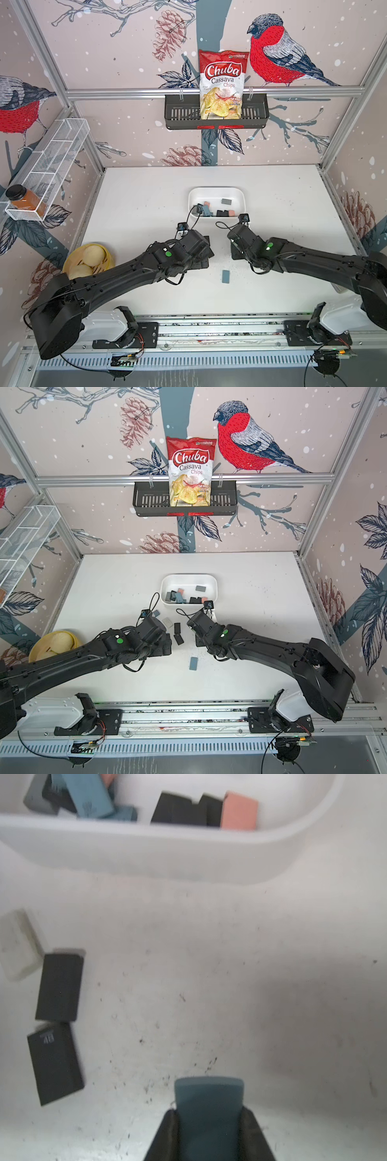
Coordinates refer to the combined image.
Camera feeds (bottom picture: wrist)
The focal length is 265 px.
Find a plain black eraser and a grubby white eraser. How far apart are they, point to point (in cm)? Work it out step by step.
Plain black eraser: pixel (60, 987), depth ~ 18.2 cm
Grubby white eraser: pixel (15, 943), depth ~ 19.1 cm
Difference in the image plane ~ 4.8 cm
Depth difference = 19.1 - 18.2 = 0.9 cm
Distance = sqrt(difference in the image plane**2 + depth difference**2) = sqrt(4.8**2 + 0.9**2) = 4.9 cm
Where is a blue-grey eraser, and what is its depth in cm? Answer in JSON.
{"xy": [209, 1096], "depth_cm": 8.6}
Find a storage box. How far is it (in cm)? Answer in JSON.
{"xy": [138, 851], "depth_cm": 16.2}
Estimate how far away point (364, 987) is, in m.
0.176
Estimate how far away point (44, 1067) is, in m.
0.171
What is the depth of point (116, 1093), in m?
0.175
